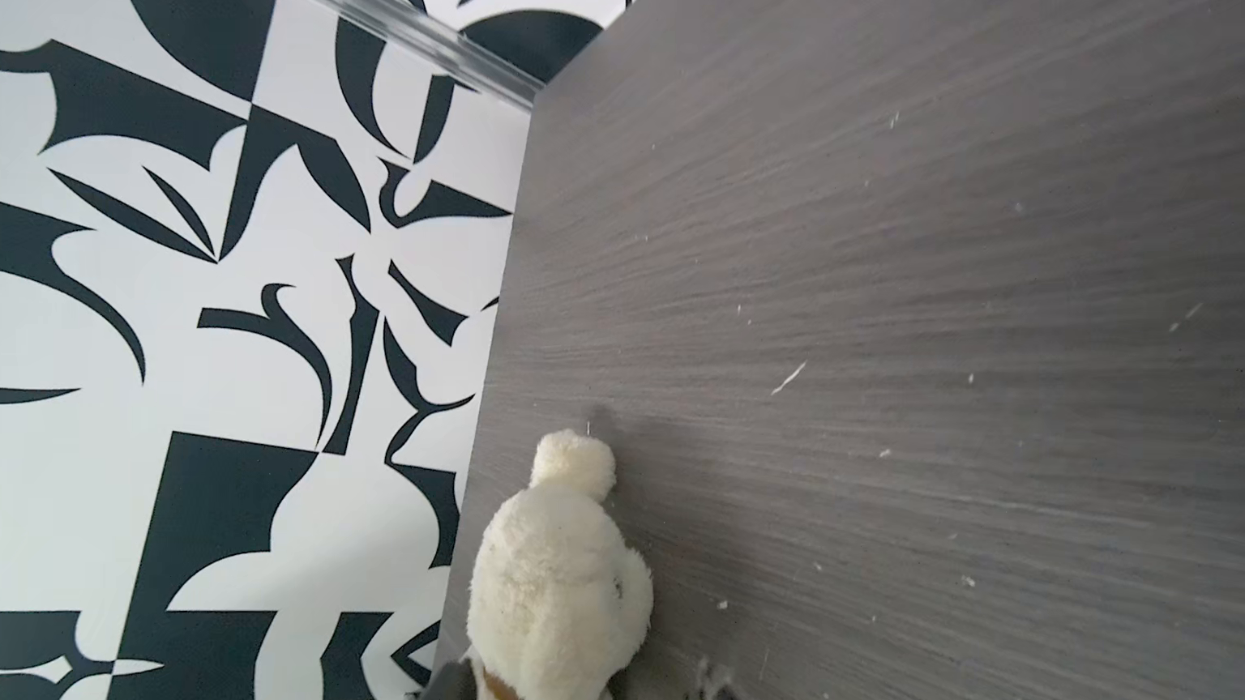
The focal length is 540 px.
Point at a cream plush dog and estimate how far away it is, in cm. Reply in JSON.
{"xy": [562, 585], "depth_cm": 27.2}
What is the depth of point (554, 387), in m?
0.502
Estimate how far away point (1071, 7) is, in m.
0.207
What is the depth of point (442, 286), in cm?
67.4
